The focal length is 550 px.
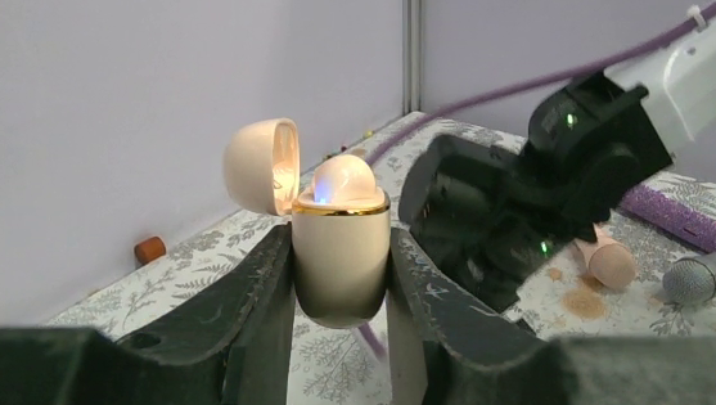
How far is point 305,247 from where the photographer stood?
0.390 ft

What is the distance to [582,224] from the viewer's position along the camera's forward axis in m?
0.381

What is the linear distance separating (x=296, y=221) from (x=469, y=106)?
0.985 meters

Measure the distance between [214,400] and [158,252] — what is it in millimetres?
707

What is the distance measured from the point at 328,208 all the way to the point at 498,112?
97.5cm

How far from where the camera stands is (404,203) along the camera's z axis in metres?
0.396

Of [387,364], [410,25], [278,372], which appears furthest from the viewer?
[410,25]

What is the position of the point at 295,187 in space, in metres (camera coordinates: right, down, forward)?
(-0.014, -0.004, 0.127)

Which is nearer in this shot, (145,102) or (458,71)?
(145,102)

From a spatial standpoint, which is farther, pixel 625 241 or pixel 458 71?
pixel 458 71

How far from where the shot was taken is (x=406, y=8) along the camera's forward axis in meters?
1.030

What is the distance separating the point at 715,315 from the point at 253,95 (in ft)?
2.070

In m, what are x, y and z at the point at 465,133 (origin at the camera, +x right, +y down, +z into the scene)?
(0.197, -0.127, 1.010)

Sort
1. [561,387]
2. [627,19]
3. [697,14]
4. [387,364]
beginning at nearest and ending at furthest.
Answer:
[561,387], [697,14], [387,364], [627,19]

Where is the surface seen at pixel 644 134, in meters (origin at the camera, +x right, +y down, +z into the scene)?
(0.181, -0.043, 0.349)

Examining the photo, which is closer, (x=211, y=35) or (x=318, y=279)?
(x=318, y=279)

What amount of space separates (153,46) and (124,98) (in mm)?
72

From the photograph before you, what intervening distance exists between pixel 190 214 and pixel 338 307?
27.19 inches

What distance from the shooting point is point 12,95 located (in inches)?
21.34

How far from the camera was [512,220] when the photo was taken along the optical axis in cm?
38.5

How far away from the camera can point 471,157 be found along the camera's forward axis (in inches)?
14.36

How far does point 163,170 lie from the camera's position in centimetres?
71.5

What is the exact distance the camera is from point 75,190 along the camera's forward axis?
0.626 metres
